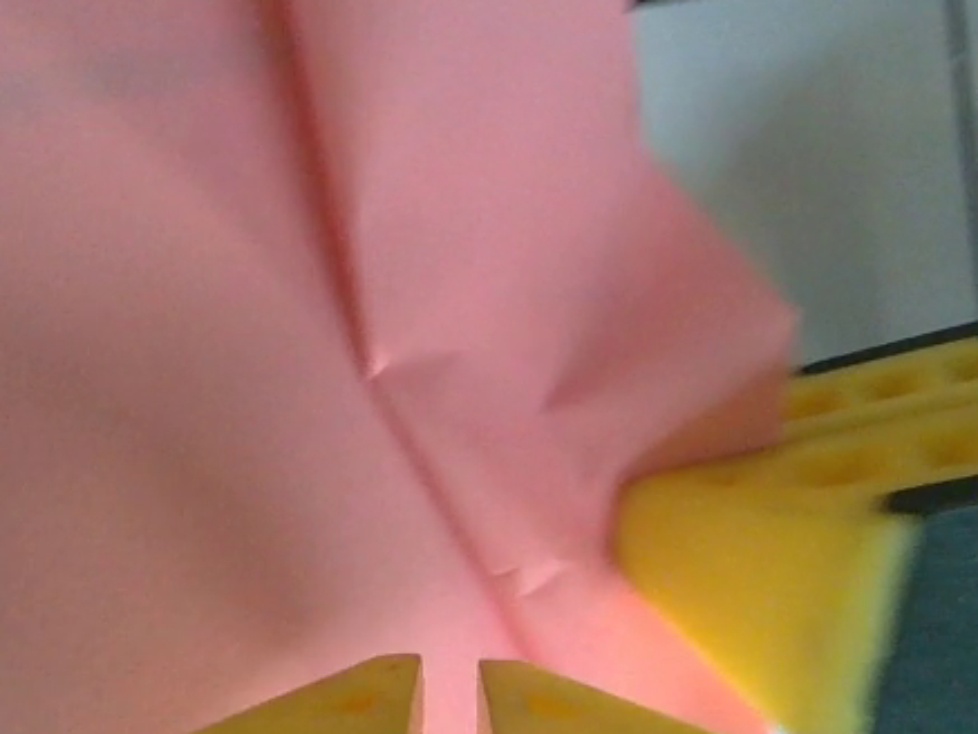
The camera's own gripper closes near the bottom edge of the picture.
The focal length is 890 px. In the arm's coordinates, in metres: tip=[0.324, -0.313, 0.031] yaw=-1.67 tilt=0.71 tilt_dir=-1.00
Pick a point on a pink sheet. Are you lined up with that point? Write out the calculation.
Pink sheet: at (296, 294)
Where the gripper would land if lowered straight down: (354, 645)
Gap right in the image ≈ -0.007 m
Gap up in the image ≈ 0.043 m
Image right, in the arm's axes = (cos(yaw), sin(yaw)) = (cos(-1.67), sin(-1.67)) = (-0.099, -0.995)
Image up, in the arm's axes = (-sin(yaw), cos(yaw)) = (0.995, -0.099)
Move = gap right * image right + gap up * image up = -0.007 * (-0.099, -0.995) + 0.043 * (0.995, -0.099) = (0.043, 0.003) m
Target = tip + move = (0.324, -0.313) + (0.043, 0.003) = (0.367, -0.310) m
Distance to move = sqrt(0.043^2 + 0.003^2) = 0.043 m
Lined up (within 0.02 m)? 0.043 >= 0.02, so no
